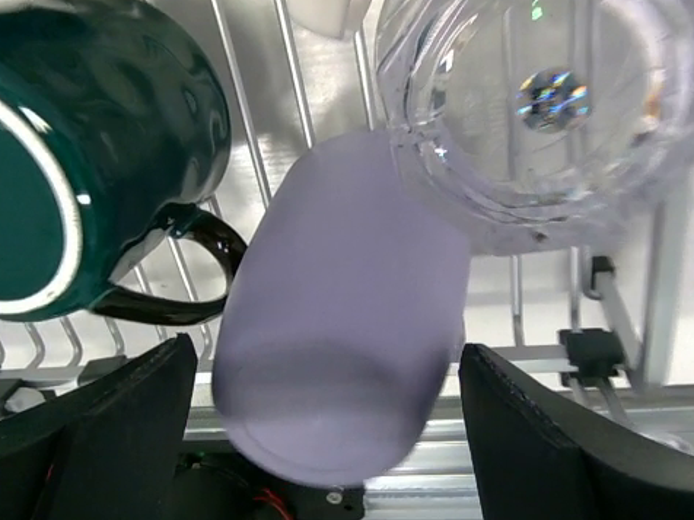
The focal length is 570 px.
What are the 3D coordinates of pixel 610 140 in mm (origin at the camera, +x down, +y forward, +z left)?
(-24, 116, -53)

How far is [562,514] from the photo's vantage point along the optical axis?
7.9cm

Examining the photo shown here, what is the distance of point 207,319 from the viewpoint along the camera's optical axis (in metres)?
0.181

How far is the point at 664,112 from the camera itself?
112 mm

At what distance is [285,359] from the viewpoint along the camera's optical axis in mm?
130

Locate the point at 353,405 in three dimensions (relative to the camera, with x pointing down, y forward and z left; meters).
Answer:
(0.033, 0.129, -0.002)

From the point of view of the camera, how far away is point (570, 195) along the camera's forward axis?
4.77 inches

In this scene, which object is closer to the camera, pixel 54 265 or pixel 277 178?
pixel 54 265

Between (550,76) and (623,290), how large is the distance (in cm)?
19.6

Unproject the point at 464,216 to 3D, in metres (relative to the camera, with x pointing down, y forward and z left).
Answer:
(-0.010, 0.126, -0.026)

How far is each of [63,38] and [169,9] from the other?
0.103 meters

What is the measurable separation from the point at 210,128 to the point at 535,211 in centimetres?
12.2

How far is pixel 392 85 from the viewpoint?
11.6 cm

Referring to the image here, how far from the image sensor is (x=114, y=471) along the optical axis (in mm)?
99

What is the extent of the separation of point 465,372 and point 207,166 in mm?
115

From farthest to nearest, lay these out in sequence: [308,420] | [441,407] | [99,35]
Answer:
[441,407]
[99,35]
[308,420]

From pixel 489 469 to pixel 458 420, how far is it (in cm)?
21.8

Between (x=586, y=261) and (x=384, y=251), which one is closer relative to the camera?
(x=384, y=251)

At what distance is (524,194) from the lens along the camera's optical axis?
12.2 cm

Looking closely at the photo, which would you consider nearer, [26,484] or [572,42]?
[26,484]

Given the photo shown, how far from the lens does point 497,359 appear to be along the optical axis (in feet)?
0.419

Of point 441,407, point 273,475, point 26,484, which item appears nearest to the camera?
point 26,484
